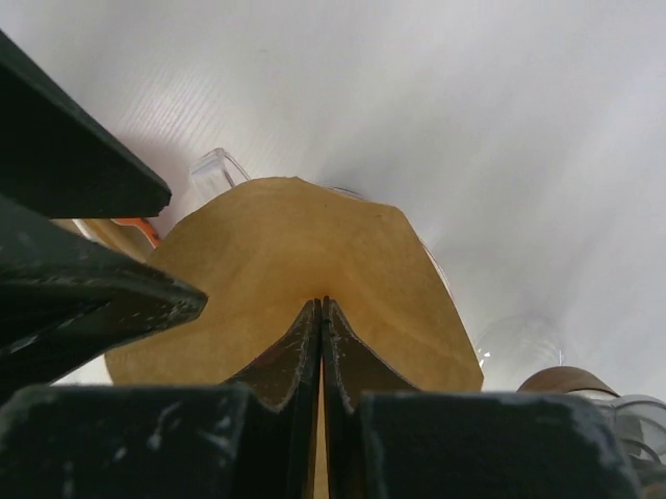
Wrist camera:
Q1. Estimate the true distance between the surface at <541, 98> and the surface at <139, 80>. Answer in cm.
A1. 31.5 centimeters

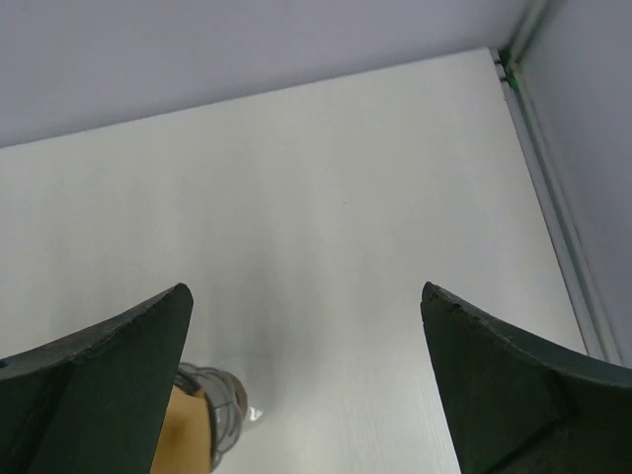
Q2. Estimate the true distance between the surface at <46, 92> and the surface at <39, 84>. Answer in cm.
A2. 1.6 centimeters

